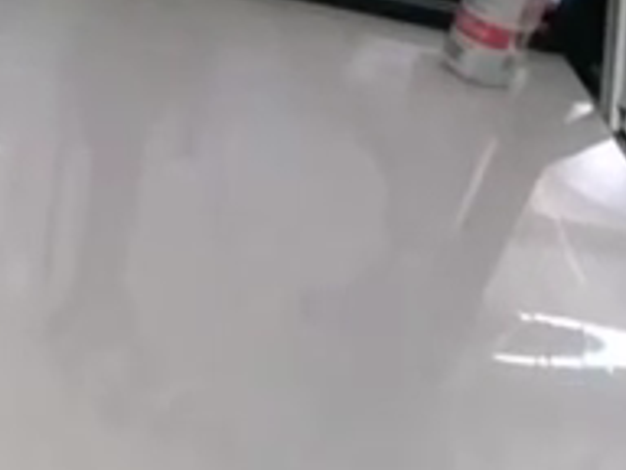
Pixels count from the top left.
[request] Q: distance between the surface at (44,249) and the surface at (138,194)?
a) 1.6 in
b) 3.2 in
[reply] b) 3.2 in
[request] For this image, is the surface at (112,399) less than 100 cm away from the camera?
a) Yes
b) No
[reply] a) Yes
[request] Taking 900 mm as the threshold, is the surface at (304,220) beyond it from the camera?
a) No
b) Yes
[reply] a) No
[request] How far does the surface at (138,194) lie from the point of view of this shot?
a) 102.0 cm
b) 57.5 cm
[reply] b) 57.5 cm
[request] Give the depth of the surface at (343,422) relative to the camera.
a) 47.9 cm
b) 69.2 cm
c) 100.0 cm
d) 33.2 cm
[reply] a) 47.9 cm
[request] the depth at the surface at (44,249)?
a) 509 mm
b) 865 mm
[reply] a) 509 mm
